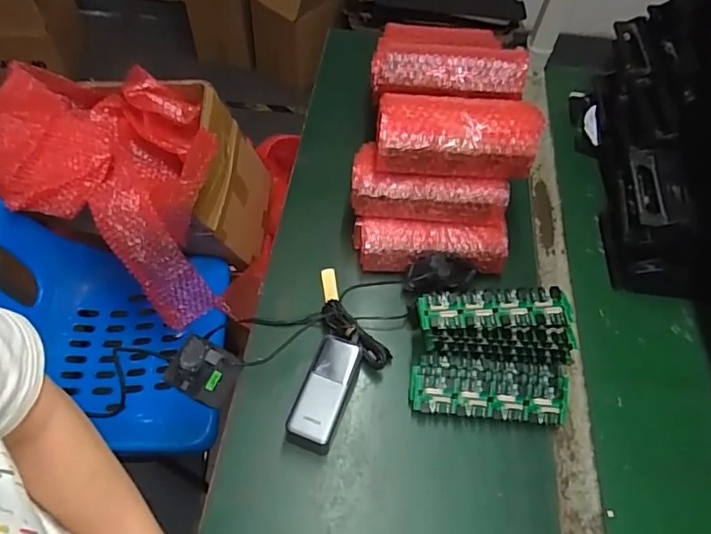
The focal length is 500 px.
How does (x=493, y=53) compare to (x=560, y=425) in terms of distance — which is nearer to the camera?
(x=560, y=425)

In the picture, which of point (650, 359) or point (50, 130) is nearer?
point (650, 359)

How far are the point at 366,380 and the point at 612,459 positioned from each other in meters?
0.32

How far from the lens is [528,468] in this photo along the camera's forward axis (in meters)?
0.60

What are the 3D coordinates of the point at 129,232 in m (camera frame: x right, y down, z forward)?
(-0.380, -0.058, 0.822)

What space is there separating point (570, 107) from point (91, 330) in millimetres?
1053

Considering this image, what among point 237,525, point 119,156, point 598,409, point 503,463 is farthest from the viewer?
point 119,156

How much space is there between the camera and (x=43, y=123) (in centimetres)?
90.3

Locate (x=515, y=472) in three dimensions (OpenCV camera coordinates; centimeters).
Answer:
(18.8, 24.2, 59.6)

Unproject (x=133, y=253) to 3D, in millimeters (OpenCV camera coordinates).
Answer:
(-372, -23, 821)

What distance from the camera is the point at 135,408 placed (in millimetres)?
900

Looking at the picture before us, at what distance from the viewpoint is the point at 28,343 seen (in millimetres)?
358

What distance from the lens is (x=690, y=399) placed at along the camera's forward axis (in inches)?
26.86

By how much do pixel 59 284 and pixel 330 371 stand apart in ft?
2.29

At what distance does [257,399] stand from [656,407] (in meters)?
0.52

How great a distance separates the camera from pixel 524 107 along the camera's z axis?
0.67m

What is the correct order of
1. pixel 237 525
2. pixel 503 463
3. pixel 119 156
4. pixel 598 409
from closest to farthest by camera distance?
1. pixel 237 525
2. pixel 503 463
3. pixel 598 409
4. pixel 119 156

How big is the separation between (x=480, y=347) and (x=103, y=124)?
0.82 metres

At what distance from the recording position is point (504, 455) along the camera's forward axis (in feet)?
2.00

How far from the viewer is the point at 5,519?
0.800 ft

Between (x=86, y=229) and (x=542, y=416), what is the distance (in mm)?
921

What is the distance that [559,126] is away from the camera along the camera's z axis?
0.99 metres

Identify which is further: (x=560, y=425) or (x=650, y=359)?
(x=650, y=359)
